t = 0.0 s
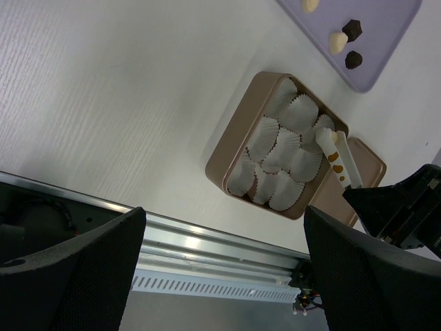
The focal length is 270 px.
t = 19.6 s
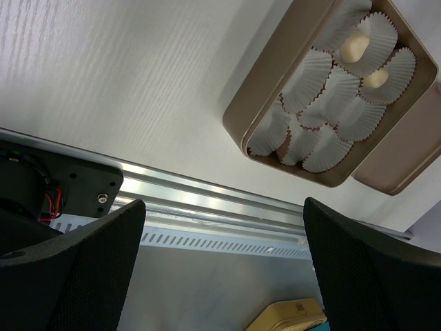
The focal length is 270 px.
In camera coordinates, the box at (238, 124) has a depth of 11.0 inches.
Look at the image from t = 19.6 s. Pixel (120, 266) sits 4.6 inches from the camera.
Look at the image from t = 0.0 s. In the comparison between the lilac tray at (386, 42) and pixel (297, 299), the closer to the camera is the lilac tray at (386, 42).
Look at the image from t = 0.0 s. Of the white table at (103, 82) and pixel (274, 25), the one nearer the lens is the white table at (103, 82).
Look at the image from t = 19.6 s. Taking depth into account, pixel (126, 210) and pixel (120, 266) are 1.0 inches apart.
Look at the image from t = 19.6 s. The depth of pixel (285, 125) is 12.0 inches.
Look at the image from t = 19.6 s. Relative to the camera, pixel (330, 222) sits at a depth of 4.2 inches.
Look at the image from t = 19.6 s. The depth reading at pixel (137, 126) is 10.9 inches.
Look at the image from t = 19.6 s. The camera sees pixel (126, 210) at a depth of 4.9 inches.
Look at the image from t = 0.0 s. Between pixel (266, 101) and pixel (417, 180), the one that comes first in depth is pixel (417, 180).
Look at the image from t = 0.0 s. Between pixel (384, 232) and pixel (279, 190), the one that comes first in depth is pixel (384, 232).
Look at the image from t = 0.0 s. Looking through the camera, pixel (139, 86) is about 12.6 inches away.
